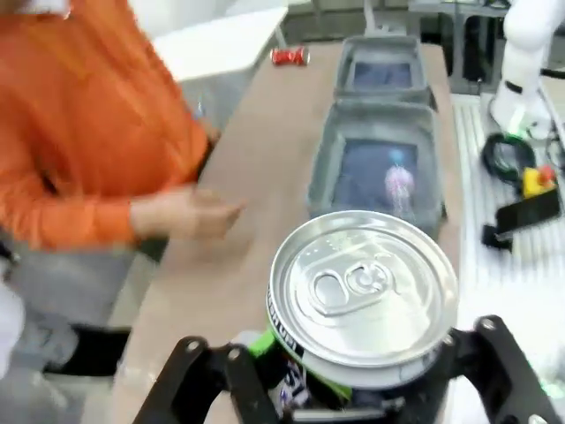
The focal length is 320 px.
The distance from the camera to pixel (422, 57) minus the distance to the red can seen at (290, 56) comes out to -241 millimeters.
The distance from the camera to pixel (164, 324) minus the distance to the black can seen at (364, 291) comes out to 477 millimeters.
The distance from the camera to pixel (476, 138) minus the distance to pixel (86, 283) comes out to -1156 millimeters.
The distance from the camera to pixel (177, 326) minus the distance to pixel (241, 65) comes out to -492 millimeters.
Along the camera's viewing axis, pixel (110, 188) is 613 millimeters out.
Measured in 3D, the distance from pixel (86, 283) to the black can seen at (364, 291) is 2342 millimeters.
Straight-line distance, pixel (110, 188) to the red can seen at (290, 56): 668 millimeters.
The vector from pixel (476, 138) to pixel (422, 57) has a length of 276 millimeters.
